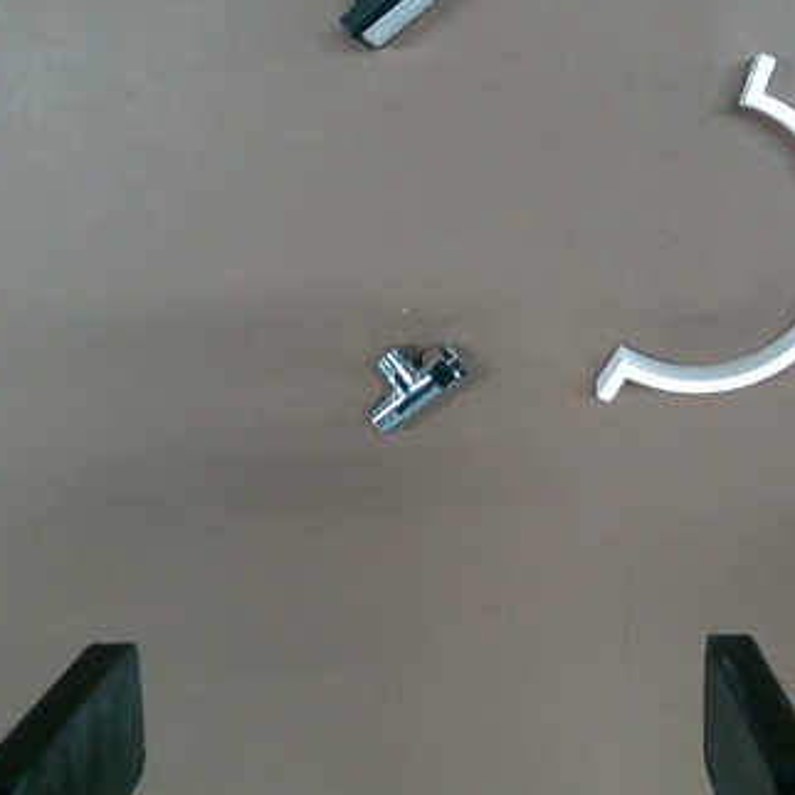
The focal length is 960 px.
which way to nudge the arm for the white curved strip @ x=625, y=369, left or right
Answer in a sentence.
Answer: In the photo, the white curved strip @ x=625, y=369 is found to the right of the gripper.
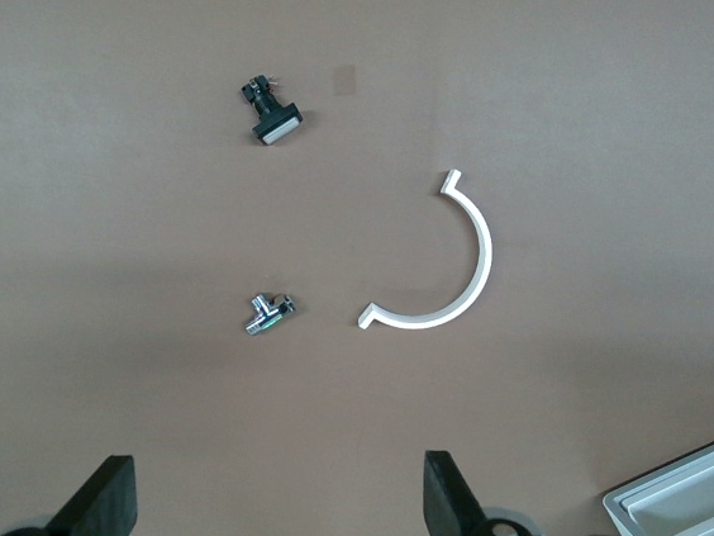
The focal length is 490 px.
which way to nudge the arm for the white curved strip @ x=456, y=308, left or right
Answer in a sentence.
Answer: In the photo, the white curved strip @ x=456, y=308 is found to the right of the gripper.
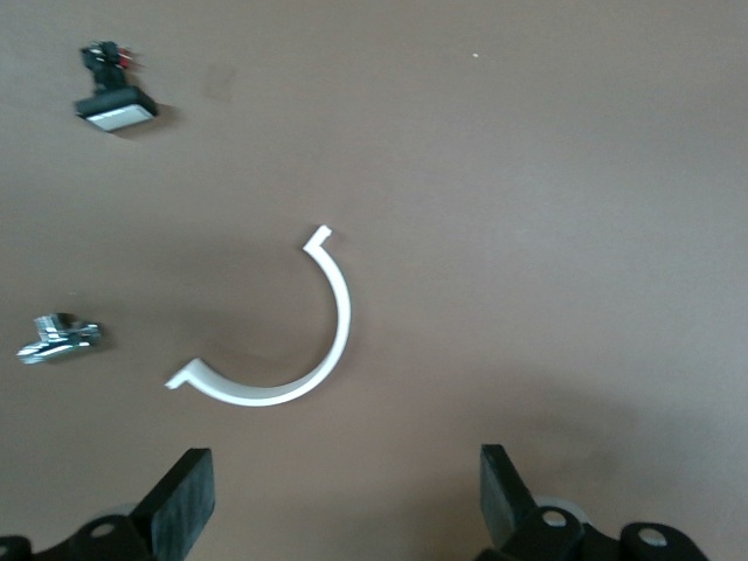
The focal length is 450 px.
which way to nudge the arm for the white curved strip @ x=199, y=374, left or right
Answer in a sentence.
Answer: In the photo, the white curved strip @ x=199, y=374 is found to the left of the gripper.
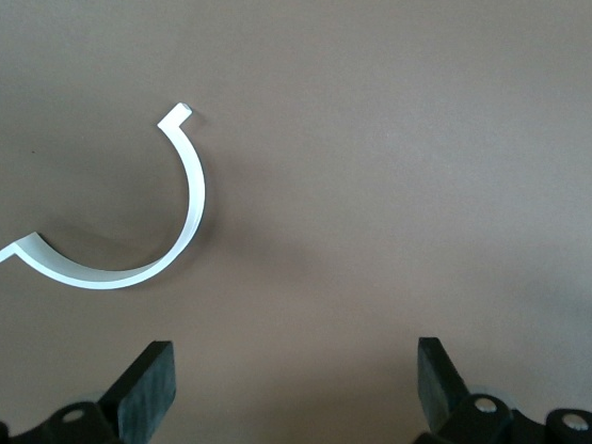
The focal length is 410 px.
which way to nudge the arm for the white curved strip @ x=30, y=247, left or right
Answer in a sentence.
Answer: In the photo, the white curved strip @ x=30, y=247 is found to the left of the gripper.
